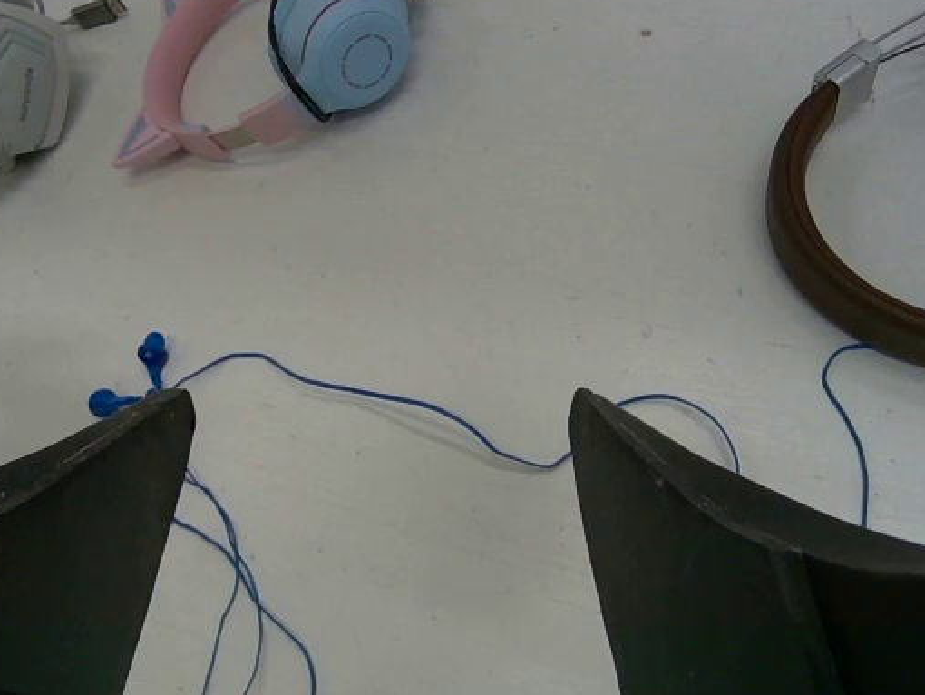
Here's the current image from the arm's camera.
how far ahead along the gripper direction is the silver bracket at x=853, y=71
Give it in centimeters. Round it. 22
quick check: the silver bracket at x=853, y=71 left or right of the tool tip right
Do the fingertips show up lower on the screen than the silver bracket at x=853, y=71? yes
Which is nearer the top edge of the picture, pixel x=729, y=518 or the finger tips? the finger tips
